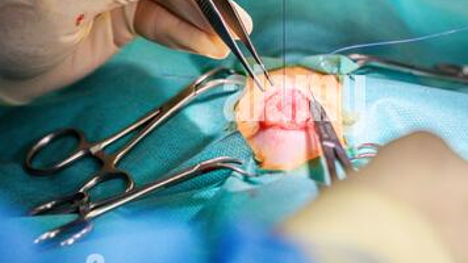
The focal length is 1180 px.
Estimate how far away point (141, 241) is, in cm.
50.3
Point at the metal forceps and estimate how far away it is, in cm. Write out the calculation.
Pixel: (112, 140)
Opposite edges: (33, 211), (230, 71)
Size in the image = √((230 − 33)² + (211 − 71)²) = 242 px
Actual size ≈ 11.0 cm
Distance from the camera = focal length × actual size / size in the image = 1180 × 11.0 / 242 = 53.6 cm
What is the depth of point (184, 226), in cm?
50.5
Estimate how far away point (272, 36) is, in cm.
54.2
